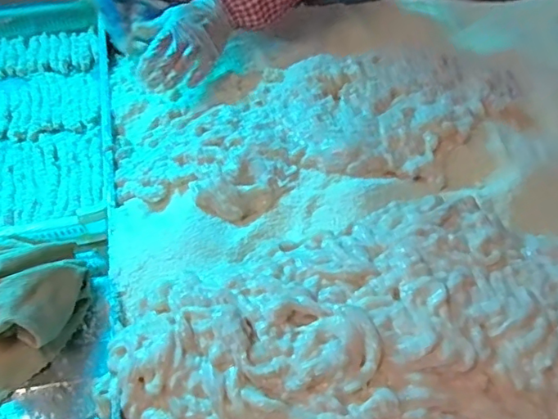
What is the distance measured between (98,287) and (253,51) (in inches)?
17.91

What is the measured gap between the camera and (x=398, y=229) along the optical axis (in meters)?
0.55

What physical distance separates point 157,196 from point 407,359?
1.180 feet

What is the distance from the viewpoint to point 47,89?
3.119 ft

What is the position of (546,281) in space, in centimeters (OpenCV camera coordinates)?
(25.0, 6.9, 51.0)

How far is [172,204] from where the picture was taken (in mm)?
652

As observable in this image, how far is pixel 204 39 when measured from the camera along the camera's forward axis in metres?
0.77

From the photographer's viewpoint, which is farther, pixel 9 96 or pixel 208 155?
pixel 9 96

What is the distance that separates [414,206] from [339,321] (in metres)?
0.17

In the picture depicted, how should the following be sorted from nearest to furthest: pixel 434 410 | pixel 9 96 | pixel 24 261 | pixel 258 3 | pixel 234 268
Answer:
pixel 434 410 < pixel 234 268 < pixel 24 261 < pixel 258 3 < pixel 9 96

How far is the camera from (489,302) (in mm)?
488

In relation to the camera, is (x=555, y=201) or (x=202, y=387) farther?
(x=555, y=201)

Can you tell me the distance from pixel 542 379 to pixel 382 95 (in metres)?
0.41

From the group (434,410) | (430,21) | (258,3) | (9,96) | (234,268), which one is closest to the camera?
(434,410)

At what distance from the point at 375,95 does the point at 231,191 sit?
24.6 cm

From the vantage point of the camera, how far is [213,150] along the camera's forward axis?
66.7cm

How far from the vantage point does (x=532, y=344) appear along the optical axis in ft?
1.51

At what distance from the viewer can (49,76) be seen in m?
0.98

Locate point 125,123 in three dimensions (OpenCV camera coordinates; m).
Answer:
(-0.223, -0.122, 0.791)

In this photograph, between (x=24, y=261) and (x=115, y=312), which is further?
(x=24, y=261)

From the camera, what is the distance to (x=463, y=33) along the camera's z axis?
39.78 inches

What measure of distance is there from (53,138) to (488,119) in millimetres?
638

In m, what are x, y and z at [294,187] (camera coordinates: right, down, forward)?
(0.017, -0.023, 0.642)
